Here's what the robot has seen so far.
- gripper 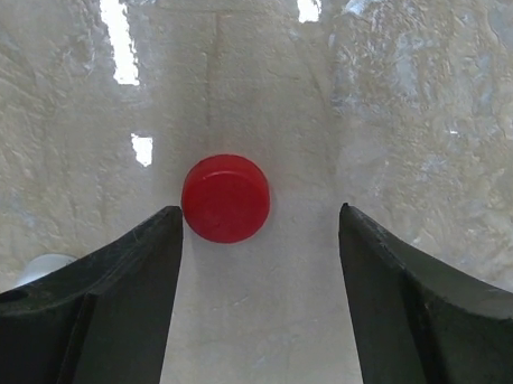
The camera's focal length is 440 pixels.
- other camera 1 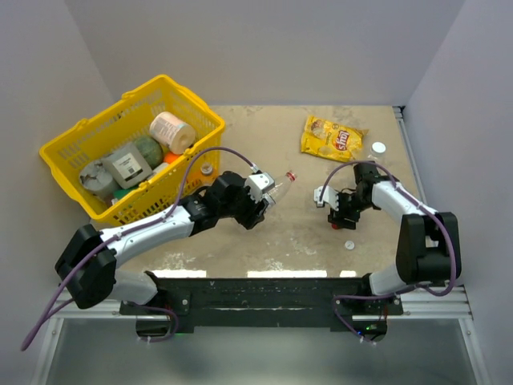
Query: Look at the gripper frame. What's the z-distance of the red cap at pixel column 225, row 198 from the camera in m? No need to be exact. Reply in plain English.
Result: The estimated depth of the red cap at pixel column 225, row 198 from the camera is 0.16 metres.
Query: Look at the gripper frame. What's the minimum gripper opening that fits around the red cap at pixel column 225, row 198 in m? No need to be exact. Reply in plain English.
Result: The real width of the red cap at pixel column 225, row 198 is roughly 0.03 metres.
